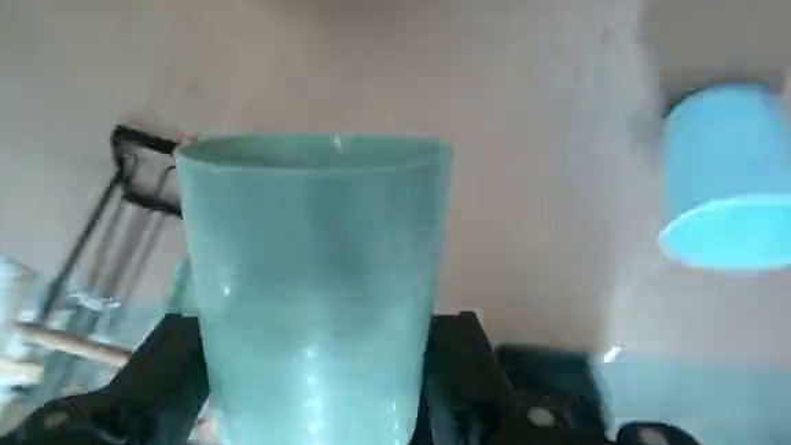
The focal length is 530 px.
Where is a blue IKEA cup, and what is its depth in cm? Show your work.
Location: (725, 133)
Edge pixels: (725, 84), (725, 269)
Size in the image = 269 − 84 = 185 px
Actual size ≈ 10.6 cm
Depth = focal length × actual size ÷ size in the image = 530 × 10.6 ÷ 185 = 30.4 cm
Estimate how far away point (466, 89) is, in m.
0.346
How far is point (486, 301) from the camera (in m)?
0.637
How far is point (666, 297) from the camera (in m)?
0.539
